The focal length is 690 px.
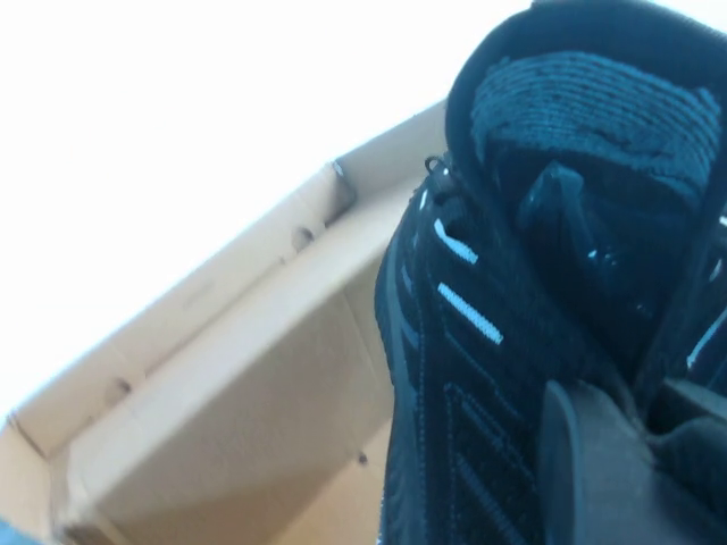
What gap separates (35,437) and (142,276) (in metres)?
0.13

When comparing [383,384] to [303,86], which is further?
[303,86]

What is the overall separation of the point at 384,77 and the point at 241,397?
34.7 centimetres

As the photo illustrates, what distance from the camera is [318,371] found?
391 mm

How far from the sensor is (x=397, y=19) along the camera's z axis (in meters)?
0.58

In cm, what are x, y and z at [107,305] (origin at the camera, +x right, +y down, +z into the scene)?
(-18.4, 1.3, 50.5)

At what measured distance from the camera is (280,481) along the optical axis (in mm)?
400

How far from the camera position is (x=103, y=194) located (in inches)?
18.47

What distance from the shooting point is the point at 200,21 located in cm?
46.4

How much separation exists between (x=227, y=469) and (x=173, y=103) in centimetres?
25.5

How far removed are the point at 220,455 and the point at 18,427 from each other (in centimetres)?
19.8

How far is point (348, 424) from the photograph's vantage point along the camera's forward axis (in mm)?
427

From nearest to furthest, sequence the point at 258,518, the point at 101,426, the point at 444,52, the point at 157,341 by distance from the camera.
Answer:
the point at 258,518, the point at 101,426, the point at 157,341, the point at 444,52

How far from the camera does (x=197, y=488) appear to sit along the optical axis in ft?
1.17

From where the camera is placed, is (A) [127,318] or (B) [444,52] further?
(B) [444,52]

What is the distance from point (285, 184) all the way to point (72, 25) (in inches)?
7.97

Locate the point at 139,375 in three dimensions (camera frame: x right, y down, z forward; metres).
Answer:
(-0.162, 0.064, 0.508)

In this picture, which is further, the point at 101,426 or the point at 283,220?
the point at 283,220

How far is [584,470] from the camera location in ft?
0.27

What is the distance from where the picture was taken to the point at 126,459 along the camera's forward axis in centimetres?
34.0

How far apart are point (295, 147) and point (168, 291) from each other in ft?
0.50

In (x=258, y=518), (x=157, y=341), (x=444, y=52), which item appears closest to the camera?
(x=258, y=518)

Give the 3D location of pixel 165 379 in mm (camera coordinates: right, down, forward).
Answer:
(-127, 60, 453)
